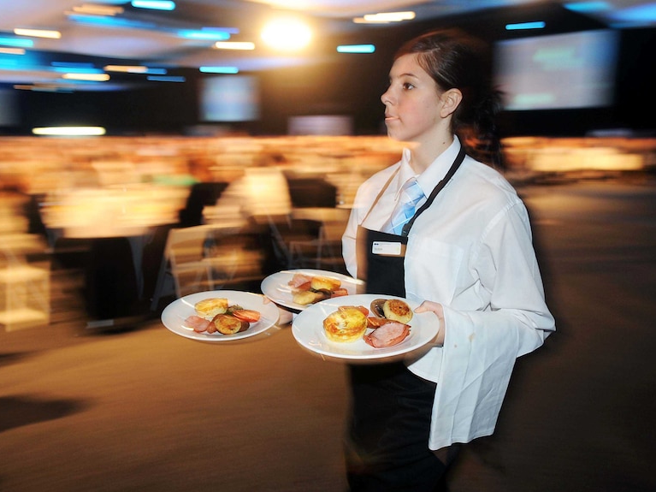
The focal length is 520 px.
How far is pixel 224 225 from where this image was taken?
4.03m

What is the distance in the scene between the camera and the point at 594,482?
210 cm

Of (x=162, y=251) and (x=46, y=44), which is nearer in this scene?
(x=162, y=251)

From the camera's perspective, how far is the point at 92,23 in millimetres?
8562

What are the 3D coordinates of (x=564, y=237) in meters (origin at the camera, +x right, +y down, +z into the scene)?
(2.98, -0.11, 6.64)

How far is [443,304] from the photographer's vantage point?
1070 millimetres

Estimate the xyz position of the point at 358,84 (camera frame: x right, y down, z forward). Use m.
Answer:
(0.70, -3.71, 11.97)

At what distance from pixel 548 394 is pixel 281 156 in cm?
303

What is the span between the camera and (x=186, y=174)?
4166 millimetres

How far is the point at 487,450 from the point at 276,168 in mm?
2910

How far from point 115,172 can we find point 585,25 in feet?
33.1

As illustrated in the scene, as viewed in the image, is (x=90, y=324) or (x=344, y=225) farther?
(x=344, y=225)

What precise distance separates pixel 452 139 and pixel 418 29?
10176mm

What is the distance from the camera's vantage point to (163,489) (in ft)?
6.70

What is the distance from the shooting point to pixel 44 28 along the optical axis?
29.5ft

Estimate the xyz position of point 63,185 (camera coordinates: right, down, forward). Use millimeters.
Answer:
(-2211, -508, 4336)

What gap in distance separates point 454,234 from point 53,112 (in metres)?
14.2

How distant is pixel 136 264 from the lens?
3.92m

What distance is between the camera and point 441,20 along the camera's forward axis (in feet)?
32.6

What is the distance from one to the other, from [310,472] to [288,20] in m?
8.96

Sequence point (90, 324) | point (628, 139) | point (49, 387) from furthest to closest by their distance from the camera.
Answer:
point (628, 139)
point (90, 324)
point (49, 387)

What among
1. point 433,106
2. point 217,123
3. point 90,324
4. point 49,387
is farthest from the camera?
point 217,123

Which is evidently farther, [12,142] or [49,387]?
[12,142]
